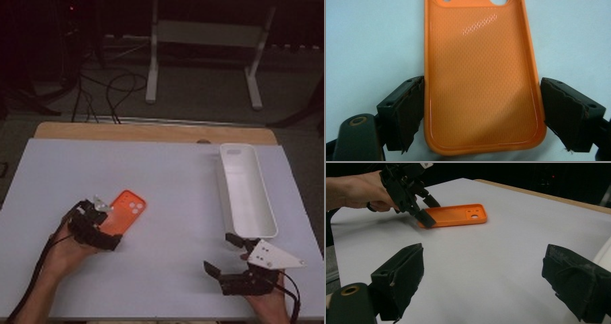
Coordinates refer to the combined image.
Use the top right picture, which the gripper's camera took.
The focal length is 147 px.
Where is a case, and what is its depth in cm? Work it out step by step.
Position in the image: (481, 67)
Endpoints: (425, 78), (538, 78)
Size in pixels = 538 - 425 = 113 px
Actual size ≈ 7.2 cm
Depth = focal length · actual size / size in pixels = 147 · 7.2 / 113 = 9.4 cm
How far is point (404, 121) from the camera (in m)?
0.066
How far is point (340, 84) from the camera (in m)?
0.111
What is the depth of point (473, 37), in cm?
10.3
